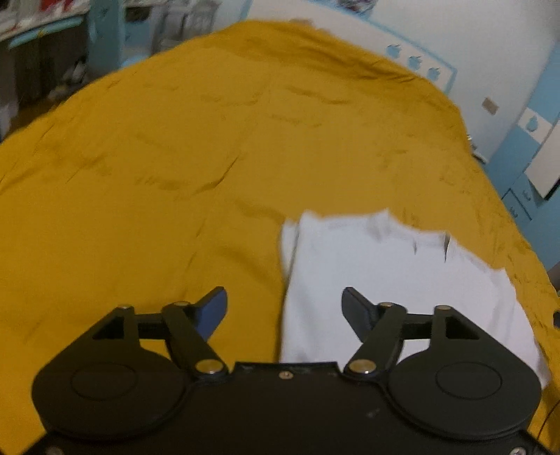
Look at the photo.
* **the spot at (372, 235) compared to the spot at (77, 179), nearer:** the spot at (77, 179)
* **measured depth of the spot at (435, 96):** 1.252 meters
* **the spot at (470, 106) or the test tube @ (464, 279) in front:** not in view
